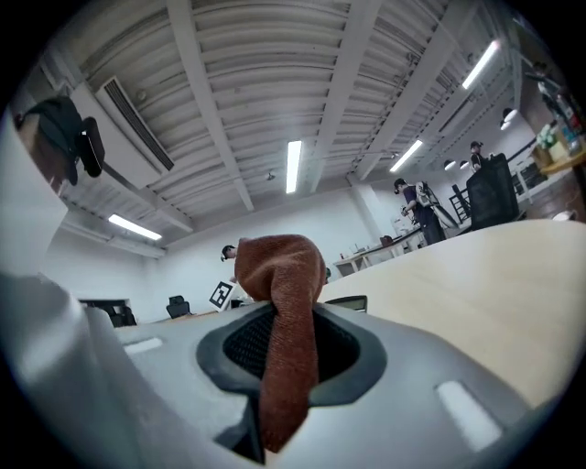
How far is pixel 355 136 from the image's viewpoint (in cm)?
254.9

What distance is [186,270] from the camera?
3105 millimetres

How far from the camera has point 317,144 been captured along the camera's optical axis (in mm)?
2517

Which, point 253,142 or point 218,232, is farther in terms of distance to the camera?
point 218,232

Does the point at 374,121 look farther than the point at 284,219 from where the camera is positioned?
No

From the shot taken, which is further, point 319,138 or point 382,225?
point 382,225

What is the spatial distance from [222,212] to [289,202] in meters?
1.90

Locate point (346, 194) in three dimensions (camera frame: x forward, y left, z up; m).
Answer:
(4.059, -1.635, 1.246)

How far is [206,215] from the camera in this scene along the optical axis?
11.565ft

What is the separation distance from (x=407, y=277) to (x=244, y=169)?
299.6cm

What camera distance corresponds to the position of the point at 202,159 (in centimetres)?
196.9

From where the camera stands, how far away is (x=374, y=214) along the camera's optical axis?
11.838 ft

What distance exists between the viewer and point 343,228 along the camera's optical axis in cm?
372.5

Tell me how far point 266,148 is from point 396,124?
278.3cm

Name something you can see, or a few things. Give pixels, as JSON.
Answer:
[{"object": "cloth", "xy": [286, 311]}]

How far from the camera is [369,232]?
3.76 meters

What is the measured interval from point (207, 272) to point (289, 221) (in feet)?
8.40

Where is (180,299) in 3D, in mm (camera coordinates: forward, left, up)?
(2355, 2485, -1436)
